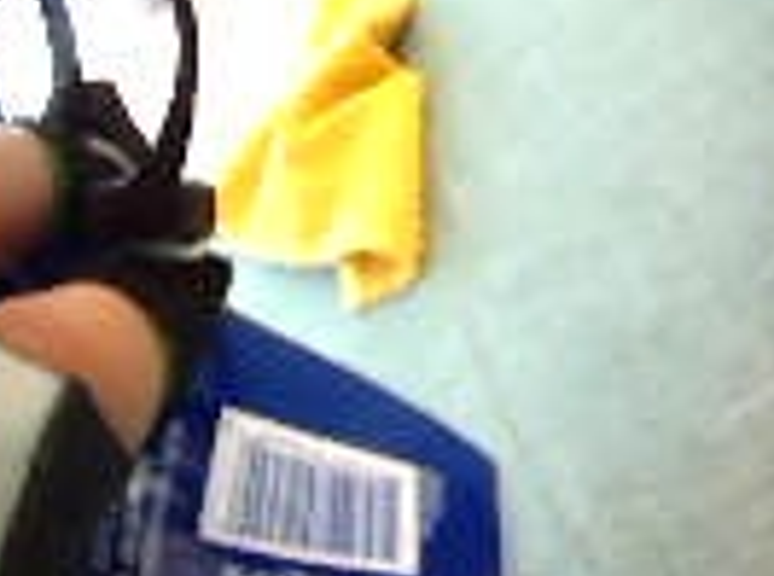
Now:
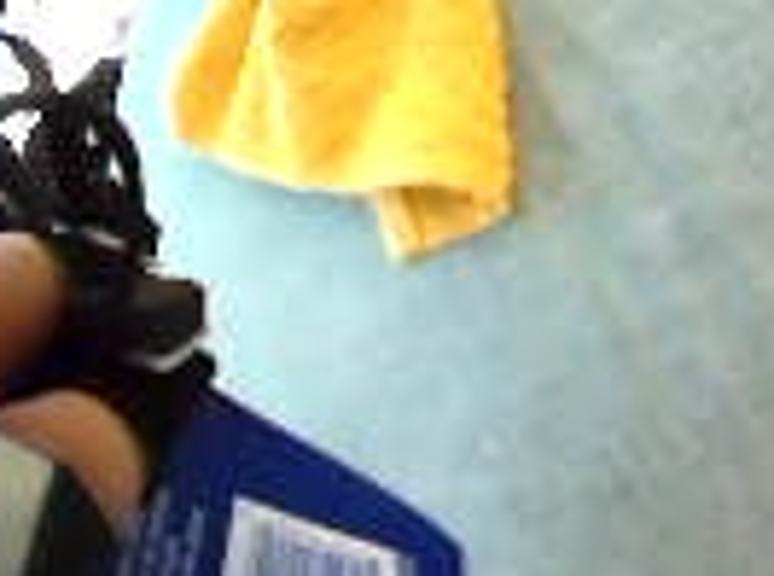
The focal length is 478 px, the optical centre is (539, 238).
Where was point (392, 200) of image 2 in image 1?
[347, 268]
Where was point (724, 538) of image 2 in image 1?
[561, 514]
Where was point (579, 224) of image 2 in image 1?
[460, 276]
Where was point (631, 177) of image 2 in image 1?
[492, 241]
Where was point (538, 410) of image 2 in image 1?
[430, 413]
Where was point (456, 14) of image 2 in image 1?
[393, 142]
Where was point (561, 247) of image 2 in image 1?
[448, 293]
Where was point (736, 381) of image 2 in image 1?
[557, 376]
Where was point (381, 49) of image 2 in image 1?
[346, 166]
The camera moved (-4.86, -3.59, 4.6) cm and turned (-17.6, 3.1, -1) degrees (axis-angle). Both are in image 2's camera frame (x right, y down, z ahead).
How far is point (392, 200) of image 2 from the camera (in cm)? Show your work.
In image 1: (347, 268)
Lens distortion: too large to triangulate
Depth by eye ~ 14.3 cm
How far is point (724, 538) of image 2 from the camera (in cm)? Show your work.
In image 1: (561, 514)
Lens distortion: too large to triangulate
Depth by eye ~ 9.9 cm
